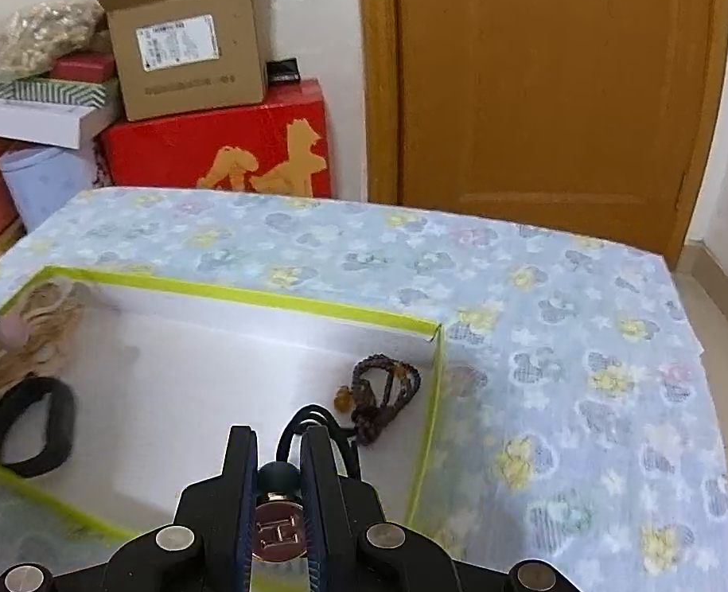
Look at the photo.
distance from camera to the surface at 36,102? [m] roughly 0.625 m
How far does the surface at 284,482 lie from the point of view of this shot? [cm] roughly 10.8 cm
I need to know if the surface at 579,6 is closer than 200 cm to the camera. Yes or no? yes
